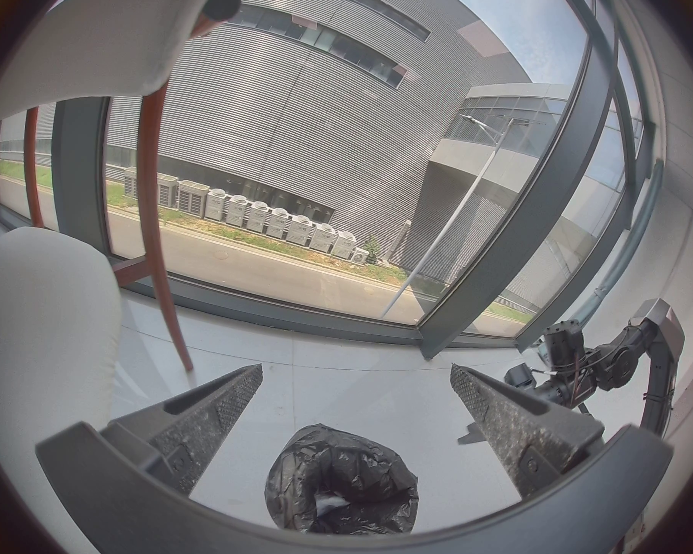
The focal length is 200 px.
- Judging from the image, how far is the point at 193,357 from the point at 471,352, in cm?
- 145.5 cm
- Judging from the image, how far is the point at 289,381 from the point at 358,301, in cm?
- 39.7 cm
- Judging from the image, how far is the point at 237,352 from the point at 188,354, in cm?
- 16.6 cm
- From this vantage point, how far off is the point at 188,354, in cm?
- 38.7 cm
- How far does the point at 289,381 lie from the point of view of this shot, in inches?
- 21.7 in
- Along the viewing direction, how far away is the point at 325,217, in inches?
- 22.4 in
